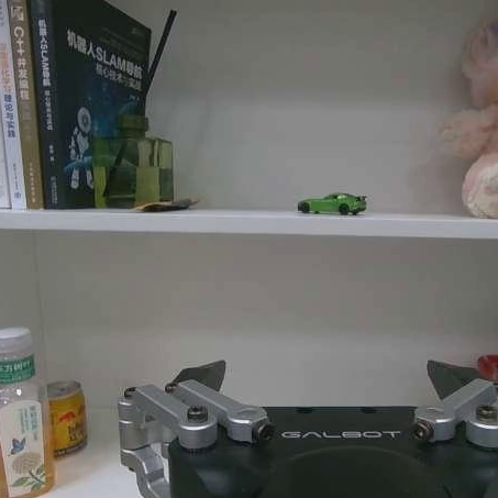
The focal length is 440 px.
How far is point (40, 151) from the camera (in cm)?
48.6
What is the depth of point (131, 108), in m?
0.617
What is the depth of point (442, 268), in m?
0.695
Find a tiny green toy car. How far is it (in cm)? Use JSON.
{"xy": [343, 203], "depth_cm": 49.2}
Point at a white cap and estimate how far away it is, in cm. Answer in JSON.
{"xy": [9, 340], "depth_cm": 49.4}
